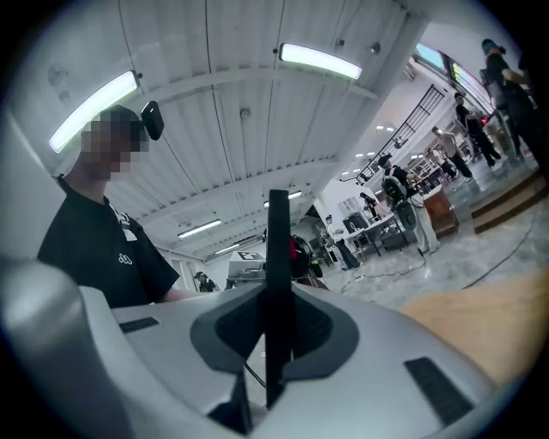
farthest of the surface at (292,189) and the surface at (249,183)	surface at (292,189)
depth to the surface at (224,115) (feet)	4.2
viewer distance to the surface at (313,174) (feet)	11.4
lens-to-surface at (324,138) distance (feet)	7.8
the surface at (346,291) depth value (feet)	6.4
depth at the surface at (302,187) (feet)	12.8
